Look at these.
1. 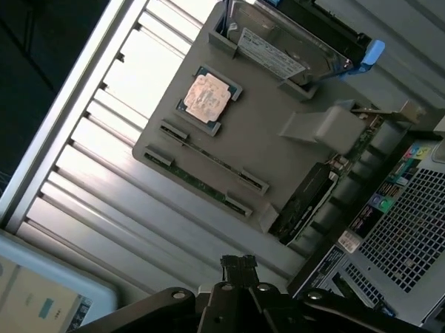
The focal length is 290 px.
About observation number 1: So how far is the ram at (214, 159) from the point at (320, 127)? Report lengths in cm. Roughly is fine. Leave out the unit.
15

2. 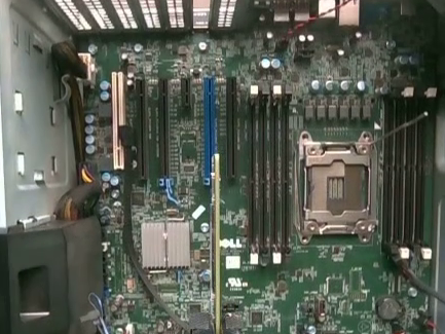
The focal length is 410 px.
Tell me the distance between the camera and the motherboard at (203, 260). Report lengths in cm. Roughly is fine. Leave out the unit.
38

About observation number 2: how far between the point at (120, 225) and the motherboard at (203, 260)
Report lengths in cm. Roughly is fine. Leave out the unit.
9

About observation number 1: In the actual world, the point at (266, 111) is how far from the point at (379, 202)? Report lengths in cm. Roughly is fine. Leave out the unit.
17

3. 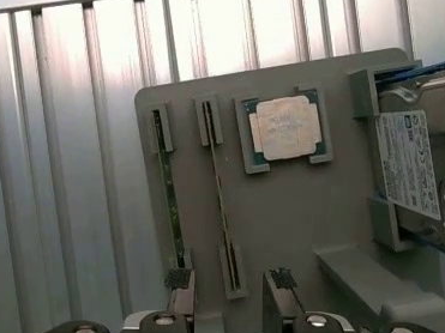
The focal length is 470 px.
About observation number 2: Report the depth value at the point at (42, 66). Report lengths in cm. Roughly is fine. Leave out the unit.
29

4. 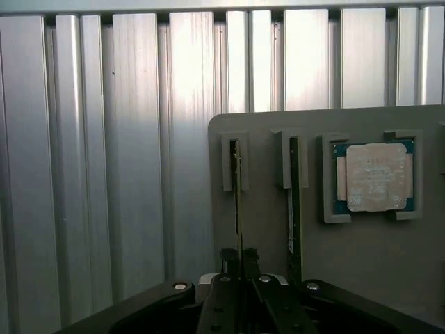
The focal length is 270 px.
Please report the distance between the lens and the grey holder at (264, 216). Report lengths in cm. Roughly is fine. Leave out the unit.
18

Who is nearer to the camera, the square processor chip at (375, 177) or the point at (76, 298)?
square processor chip at (375, 177)

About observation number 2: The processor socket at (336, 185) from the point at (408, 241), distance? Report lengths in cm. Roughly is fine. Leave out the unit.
9

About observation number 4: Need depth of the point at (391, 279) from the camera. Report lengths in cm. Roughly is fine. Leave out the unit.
19

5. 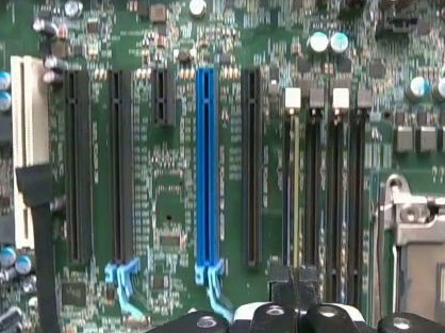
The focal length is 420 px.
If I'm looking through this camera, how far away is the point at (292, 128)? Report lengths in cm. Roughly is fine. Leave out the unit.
18

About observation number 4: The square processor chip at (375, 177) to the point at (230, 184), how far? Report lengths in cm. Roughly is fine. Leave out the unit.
9

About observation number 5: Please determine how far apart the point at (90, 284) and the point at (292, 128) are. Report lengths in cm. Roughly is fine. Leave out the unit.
12

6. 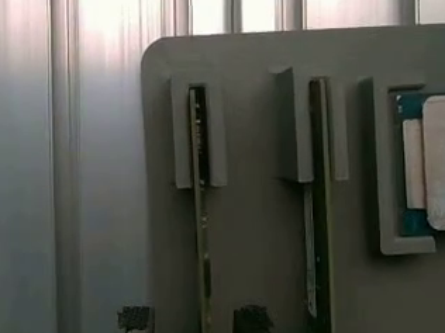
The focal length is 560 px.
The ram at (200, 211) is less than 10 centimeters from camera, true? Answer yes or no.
No

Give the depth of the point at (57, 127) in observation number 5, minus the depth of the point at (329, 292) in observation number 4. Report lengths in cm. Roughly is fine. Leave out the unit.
11

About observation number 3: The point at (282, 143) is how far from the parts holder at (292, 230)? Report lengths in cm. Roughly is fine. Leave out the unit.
7

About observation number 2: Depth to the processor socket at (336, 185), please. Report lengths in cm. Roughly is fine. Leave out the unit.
38

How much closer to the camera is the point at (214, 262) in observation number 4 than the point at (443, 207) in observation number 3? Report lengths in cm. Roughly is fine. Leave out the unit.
7

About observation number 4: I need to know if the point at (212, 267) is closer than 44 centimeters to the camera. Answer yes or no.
Yes

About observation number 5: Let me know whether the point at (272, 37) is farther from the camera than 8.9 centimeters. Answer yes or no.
Yes

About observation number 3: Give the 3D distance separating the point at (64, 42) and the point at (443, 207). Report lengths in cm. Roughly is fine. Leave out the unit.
28

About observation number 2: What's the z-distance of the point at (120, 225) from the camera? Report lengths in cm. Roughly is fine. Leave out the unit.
37

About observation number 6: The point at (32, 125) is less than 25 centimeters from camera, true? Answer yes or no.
Yes

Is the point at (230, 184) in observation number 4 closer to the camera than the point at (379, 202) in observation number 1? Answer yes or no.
Yes

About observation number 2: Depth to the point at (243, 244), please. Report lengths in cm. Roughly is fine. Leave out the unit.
38

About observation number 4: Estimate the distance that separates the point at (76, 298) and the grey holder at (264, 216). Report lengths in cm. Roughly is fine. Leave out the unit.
15

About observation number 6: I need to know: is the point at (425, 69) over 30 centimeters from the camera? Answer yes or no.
No

